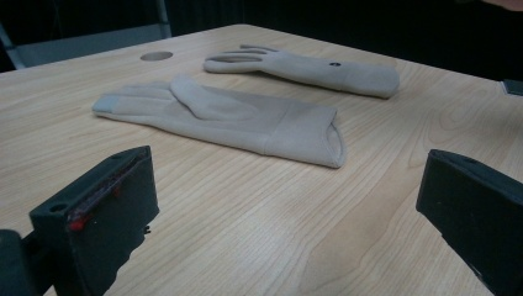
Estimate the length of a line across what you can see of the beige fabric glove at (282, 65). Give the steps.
Actual size ≈ 24.1 cm
Endpoints: (211, 55), (399, 83)
Apparent size = sqrt((399 - 211)^2 + (83 - 55)^2) = 190 px
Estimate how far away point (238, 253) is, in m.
0.144
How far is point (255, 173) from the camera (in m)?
0.197
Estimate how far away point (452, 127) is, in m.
0.243
